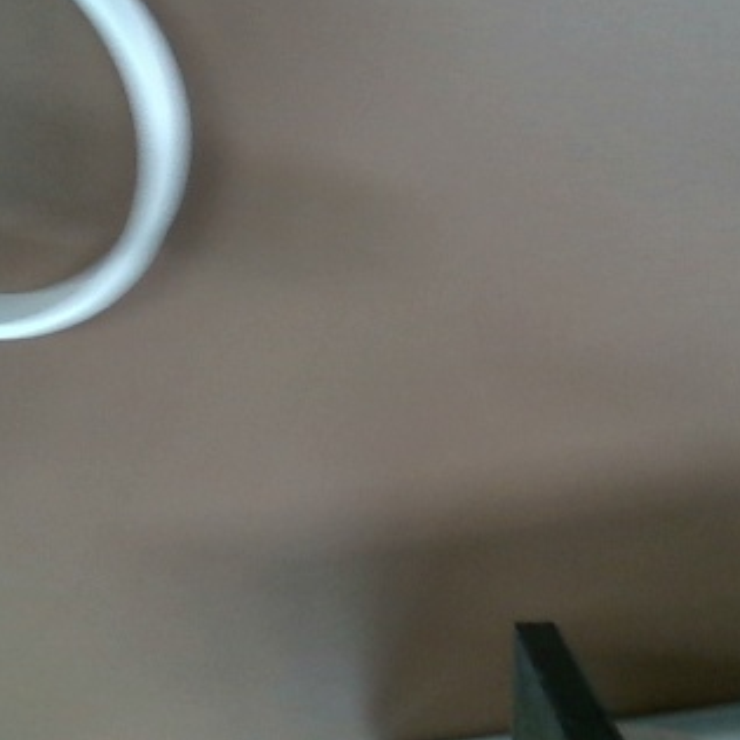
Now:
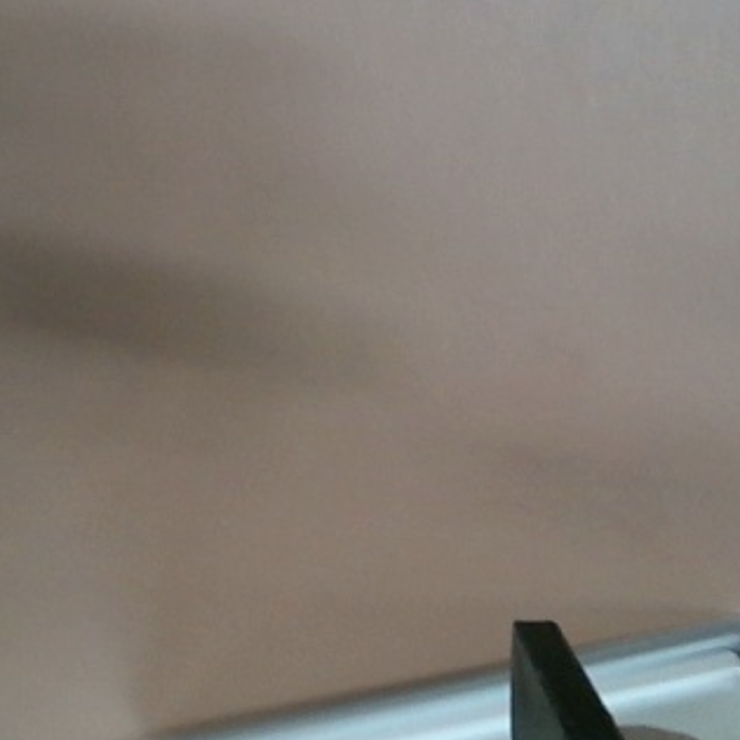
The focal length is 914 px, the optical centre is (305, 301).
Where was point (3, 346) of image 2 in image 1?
[298, 439]
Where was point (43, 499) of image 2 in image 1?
[316, 555]
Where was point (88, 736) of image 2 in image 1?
[329, 733]
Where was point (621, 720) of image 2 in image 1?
out of view
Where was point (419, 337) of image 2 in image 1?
[659, 444]
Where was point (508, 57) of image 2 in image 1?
out of view
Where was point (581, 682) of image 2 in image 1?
on the gripper
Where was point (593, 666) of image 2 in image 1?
out of view
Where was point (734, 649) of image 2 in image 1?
out of view
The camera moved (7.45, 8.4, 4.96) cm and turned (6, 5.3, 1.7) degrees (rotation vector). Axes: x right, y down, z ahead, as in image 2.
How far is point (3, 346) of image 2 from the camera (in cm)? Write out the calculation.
Same point in image 1: (298, 439)
Lens distortion: small
Without the rotation = (298, 439) rotated by (-6, -5.3, -1.7) degrees = (218, 541)
Disparity in x = 218 - 3 = 215 px
Pixels from centre = 218 - 305 = -87 px
Depth = (focal length · move right - pixels from centre · move ahead) / disparity = (914 · 7.45 - (-87) · 4.96) / 215 = (6809.3 - (-431.52)) / 215 = 7240.82 / 215 = 33.7 cm
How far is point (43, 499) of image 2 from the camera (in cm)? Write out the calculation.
Same point in image 1: (316, 555)
Lens distortion: small
Without the rotation = (316, 555) rotated by (-6, -5.3, -1.7) degrees = (239, 663)
Disparity in x = 239 - 43 = 196 px
Pixels from centre = 239 - 305 = -66 px
Depth = (focal length · move right - pixels from centre · move ahead) / disparity = (914 · 7.45 - (-66) · 4.96) / 196 = (6809.3 - (-327.36)) / 196 = 7136.66 / 196 = 36.4 cm
